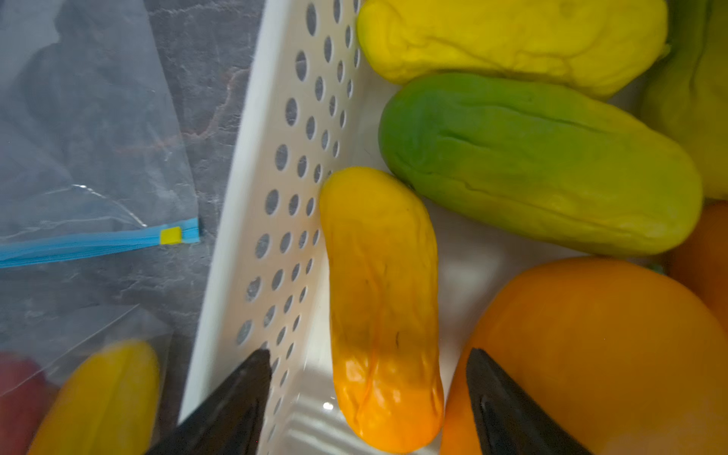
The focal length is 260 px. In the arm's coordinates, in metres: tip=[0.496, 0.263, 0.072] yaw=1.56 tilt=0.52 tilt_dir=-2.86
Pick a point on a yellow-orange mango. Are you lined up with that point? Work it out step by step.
Yellow-orange mango: pixel (380, 294)
Spot straight below the gripper: (367, 363)
Error right in the picture ~ 0.005 m
Error up in the picture ~ 0.025 m
Picture right, in the arm's axes = (cos(yaw), sin(yaw)) = (cos(1.56), sin(1.56)) = (0.011, 1.000)
Picture up, in the arm's axes = (-sin(yaw), cos(yaw)) = (-1.000, 0.011)
Move = error right * picture right + error up * picture up = 0.005 * (0.011, 1.000) + 0.025 * (-1.000, 0.011) = (-0.025, 0.005) m
Goal = tip + move = (0.496, 0.263) + (-0.025, 0.005) = (0.471, 0.268) m
Distance to move = sqrt((-0.025)**2 + 0.005**2) = 0.025 m
Lined up (within 0.02 m)? 0.025 >= 0.02, so no
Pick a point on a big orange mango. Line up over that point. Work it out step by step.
Big orange mango: pixel (590, 355)
Spot straight below the gripper: (367, 363)
Error right in the picture ~ 0.071 m
Error up in the picture ~ 0.012 m
Picture right, in the arm's axes = (cos(yaw), sin(yaw)) = (cos(1.56), sin(1.56)) = (0.011, 1.000)
Picture up, in the arm's axes = (-sin(yaw), cos(yaw)) = (-1.000, 0.011)
Move = error right * picture right + error up * picture up = 0.071 * (0.011, 1.000) + 0.012 * (-1.000, 0.011) = (-0.011, 0.071) m
Goal = tip + move = (0.496, 0.263) + (-0.011, 0.071) = (0.485, 0.334) m
Distance to move = sqrt((-0.011)**2 + 0.071**2) = 0.072 m
Lined up to begin with (within 0.02 m)? 0.072 >= 0.02, so no
